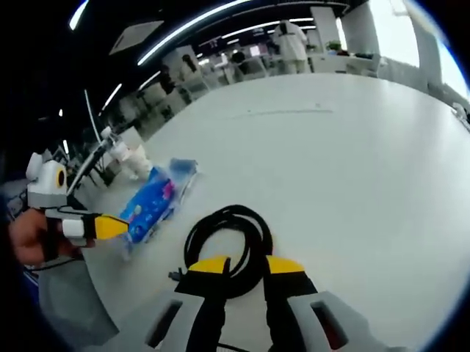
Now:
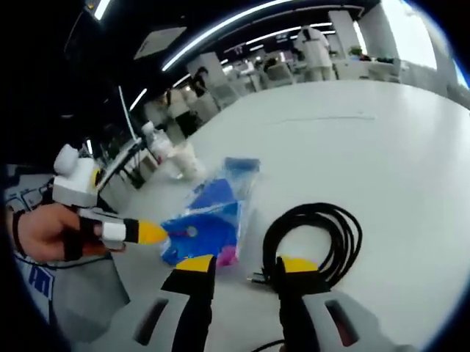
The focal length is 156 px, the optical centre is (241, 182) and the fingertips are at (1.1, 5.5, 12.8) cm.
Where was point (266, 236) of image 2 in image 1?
[188, 237]
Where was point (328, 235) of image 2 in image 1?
[243, 237]
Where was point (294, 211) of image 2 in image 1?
[216, 214]
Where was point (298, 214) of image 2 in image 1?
[219, 216]
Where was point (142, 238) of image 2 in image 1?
[100, 233]
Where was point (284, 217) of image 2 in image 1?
[206, 219]
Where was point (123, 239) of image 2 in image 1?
[82, 235]
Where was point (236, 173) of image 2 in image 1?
[177, 174]
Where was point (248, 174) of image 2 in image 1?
[185, 175]
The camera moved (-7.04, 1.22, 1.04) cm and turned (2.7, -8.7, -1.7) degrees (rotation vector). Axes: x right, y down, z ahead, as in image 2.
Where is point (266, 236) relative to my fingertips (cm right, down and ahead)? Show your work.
Match in image 1: (188, 237)
Lens distortion: too large to triangulate
Depth ≈ 17.4 cm
Right of the camera ≈ 2.9 cm
Down from the camera ≈ 6.4 cm
From the fingertips = (right, down, depth) - fingertips = (2.9, 6.4, 17.4) - (1.1, 5.5, 12.8) = (1.8, 0.9, 4.6) cm
Would the fingertips close on that exact spot? no
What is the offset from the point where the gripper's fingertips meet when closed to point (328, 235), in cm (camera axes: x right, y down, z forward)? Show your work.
Match in image 1: (243, 237)
Lens distortion: too large to triangulate
Depth ≈ 15.0 cm
Right of the camera ≈ 9.9 cm
Down from the camera ≈ 6.1 cm
From the fingertips = (right, down, depth) - fingertips = (9.9, 6.1, 15.0) - (1.1, 5.5, 12.8) = (8.8, 0.6, 2.2) cm
Would the fingertips close on that exact spot? no
